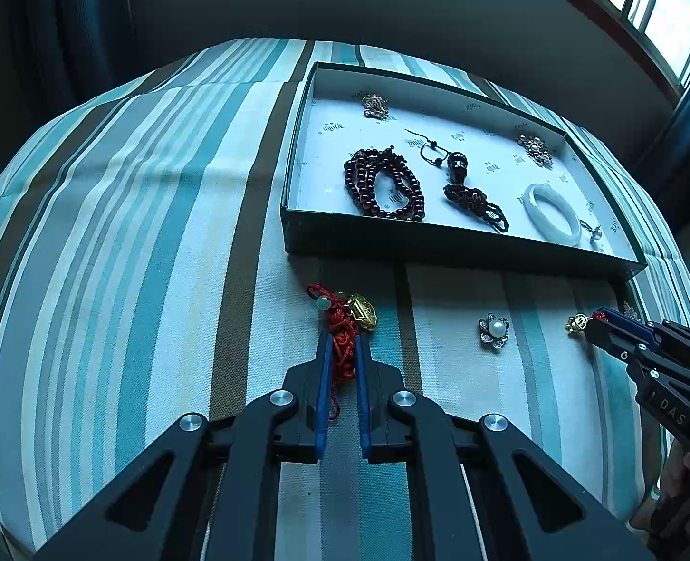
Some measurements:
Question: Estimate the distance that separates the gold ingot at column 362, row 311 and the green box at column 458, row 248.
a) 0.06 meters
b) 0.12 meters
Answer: a

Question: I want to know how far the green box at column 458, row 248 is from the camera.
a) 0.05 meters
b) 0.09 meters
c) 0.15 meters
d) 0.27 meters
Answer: c

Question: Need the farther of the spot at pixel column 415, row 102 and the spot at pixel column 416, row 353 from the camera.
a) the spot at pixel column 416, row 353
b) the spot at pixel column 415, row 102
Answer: b

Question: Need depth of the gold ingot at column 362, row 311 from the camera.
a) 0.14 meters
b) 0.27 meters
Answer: a

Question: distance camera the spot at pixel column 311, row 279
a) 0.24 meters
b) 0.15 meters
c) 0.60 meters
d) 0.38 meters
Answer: b

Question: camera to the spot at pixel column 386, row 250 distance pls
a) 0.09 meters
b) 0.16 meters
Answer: b

